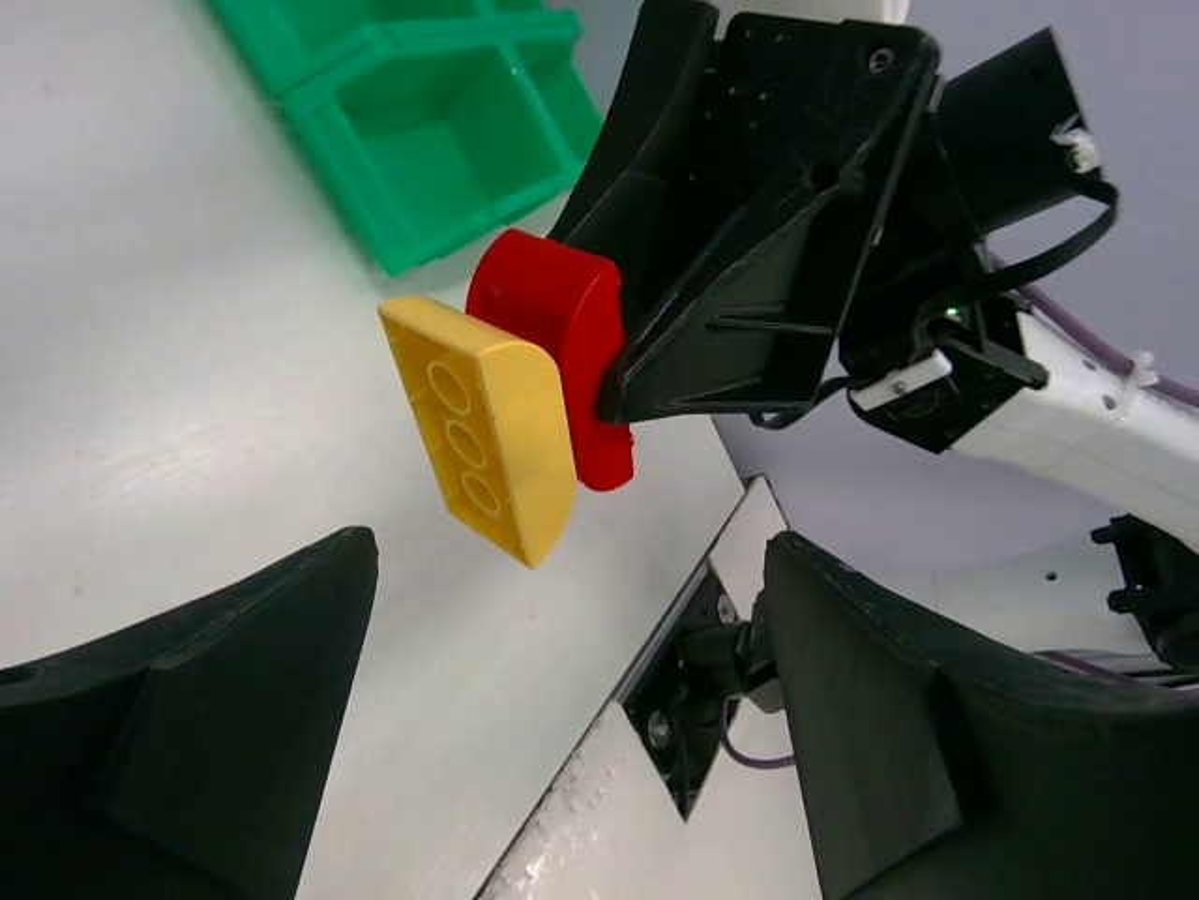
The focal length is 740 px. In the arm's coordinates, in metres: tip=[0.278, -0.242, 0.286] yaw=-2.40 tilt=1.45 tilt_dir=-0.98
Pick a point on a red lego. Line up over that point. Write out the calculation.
Red lego: at (555, 342)
Where the gripper would land: (89, 694)
Offset right in the picture ≈ -0.016 m (measured parallel to the ground, though from here the point appears right of the landing spot)
Offset up in the picture ≈ 0.036 m
Picture right, in the arm's axes = (cos(yaw), sin(yaw)) = (cos(-2.40), sin(-2.40)) = (-0.737, -0.675)
Picture up, in the arm's axes = (-sin(yaw), cos(yaw)) = (0.675, -0.737)
Move = offset right × picture right + offset up × picture up = -0.016 × (-0.737, -0.675) + 0.036 × (0.675, -0.737) = (0.036, -0.016) m
New position = tip + move = (0.278, -0.242) + (0.036, -0.016) = (0.314, -0.258) m
Distance to move = √(0.036² + (-0.016)²) = 0.039 m
Lined up before moving (within 0.02 m)? 0.039 ≥ 0.02, so no
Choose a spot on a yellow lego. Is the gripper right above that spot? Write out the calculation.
Yellow lego: at (474, 428)
Where the gripper would land: (89, 694)
Offset right in the picture ≈ -0.021 m (measured parallel to the ground, though from here the point appears right of the landing spot)
Offset up in the picture ≈ 0.020 m
Picture right, in the arm's axes = (cos(yaw), sin(yaw)) = (cos(-2.40), sin(-2.40)) = (-0.737, -0.675)
Picture up, in the arm's axes = (-sin(yaw), cos(yaw)) = (0.675, -0.737)
Move = offset right × picture right + offset up × picture up = -0.021 × (-0.737, -0.675) + 0.020 × (0.675, -0.737) = (0.029, -0.001) m
New position = tip + move = (0.278, -0.242) + (0.029, -0.001) = (0.307, -0.243) m
Distance to move = √(0.029² + (-0.001)²) = 0.029 m
Lined up (within 0.02 m)? 0.029 ≥ 0.02, so no
